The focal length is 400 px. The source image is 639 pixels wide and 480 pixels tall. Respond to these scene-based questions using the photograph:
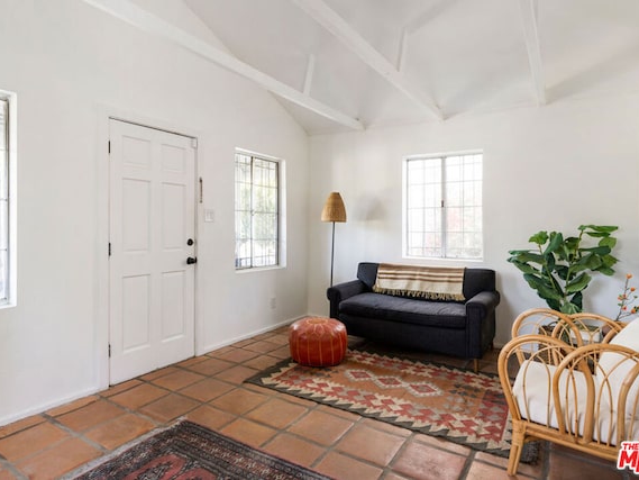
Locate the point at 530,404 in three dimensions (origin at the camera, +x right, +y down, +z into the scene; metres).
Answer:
(0.99, 0.77, 1.90)

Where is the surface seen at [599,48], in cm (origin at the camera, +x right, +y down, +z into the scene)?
(219, -150, 318)

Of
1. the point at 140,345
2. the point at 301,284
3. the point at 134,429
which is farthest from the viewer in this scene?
the point at 301,284

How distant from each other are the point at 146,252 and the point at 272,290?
1669mm

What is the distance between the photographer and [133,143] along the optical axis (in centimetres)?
315

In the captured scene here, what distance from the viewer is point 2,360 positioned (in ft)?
7.89

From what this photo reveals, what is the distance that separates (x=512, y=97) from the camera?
381cm

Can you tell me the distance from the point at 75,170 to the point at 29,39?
836 mm

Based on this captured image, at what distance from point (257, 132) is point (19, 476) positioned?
3429mm

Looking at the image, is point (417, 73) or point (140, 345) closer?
point (140, 345)

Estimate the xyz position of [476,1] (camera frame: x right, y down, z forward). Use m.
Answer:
(1.15, -1.75, 2.97)

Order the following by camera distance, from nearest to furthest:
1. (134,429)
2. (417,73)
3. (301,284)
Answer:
(134,429) → (417,73) → (301,284)

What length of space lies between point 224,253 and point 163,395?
148 centimetres

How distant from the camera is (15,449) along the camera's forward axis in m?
2.16

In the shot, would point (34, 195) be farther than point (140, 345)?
No

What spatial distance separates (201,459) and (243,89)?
11.1 feet

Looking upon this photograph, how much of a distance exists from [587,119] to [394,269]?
2.23m

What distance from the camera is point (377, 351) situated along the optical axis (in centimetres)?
384

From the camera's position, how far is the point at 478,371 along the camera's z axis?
3336 mm

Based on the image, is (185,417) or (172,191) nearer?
(185,417)

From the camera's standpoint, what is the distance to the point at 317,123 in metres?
4.86

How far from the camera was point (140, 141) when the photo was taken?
3.20m

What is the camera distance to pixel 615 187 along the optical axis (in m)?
3.53
